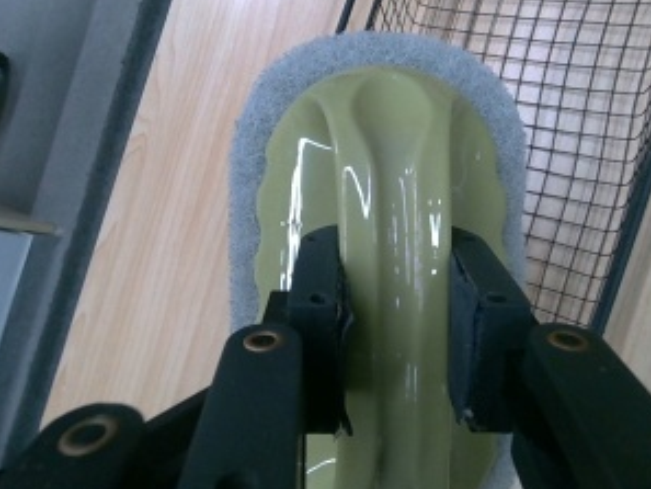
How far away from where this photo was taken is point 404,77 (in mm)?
91

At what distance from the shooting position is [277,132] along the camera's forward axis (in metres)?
0.10

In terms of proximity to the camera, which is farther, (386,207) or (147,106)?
(147,106)

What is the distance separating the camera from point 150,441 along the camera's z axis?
63 mm

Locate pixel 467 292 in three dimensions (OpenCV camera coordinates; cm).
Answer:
(2.4, 0.8, 8.0)

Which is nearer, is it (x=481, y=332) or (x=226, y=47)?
(x=481, y=332)

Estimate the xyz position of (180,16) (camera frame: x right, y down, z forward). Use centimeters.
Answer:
(-12.7, -20.0, 41.8)

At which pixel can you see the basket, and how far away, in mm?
(586, 108), 265 mm

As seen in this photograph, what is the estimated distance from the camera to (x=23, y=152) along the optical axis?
142.5 cm

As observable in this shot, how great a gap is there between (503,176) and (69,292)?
136.8 cm

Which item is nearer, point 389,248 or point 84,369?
point 389,248

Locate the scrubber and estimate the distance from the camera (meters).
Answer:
[380, 117], 0.090 meters

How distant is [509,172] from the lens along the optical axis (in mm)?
110

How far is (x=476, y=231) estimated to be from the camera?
0.10 meters

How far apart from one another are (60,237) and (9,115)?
1.588ft

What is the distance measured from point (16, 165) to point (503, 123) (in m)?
1.65

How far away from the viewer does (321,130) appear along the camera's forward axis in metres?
0.10

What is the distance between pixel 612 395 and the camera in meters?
0.06

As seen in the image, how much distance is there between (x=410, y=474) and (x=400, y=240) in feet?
0.14
